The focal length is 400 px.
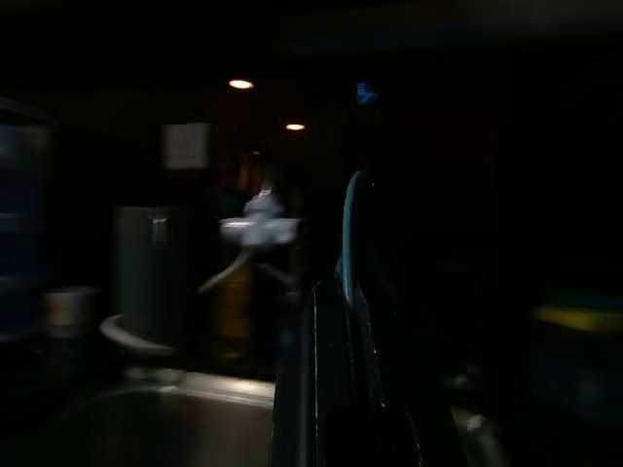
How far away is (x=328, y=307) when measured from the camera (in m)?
0.09

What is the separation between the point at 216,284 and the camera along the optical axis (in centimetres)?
62.9

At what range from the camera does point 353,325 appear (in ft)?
0.27

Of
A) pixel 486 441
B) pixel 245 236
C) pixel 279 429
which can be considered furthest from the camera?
pixel 245 236

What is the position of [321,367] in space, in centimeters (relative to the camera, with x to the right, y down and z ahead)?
(0.2, 2.5, 7.2)

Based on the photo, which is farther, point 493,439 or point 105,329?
point 105,329

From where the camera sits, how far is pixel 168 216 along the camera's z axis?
0.61 meters

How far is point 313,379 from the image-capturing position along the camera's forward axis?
7.0 cm

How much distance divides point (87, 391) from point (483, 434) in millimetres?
499

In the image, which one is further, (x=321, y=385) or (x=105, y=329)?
(x=105, y=329)

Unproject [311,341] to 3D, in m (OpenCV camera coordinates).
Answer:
(0.000, 0.023, 0.079)

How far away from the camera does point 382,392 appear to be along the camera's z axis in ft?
0.22

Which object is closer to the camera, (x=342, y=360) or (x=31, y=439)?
(x=342, y=360)

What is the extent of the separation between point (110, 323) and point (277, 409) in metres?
0.62

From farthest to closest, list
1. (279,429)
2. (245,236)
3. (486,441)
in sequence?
(245,236) → (486,441) → (279,429)

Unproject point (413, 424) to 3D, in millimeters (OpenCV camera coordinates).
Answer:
(16, 31, 62)

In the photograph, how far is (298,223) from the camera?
1.725 feet

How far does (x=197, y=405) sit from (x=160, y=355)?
10.4 centimetres

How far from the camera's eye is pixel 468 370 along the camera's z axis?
501 mm

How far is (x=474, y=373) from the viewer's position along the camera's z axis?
19.53 inches

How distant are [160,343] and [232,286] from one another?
0.445ft

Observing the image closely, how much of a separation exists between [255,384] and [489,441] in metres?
0.30

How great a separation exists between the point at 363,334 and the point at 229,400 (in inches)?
20.59
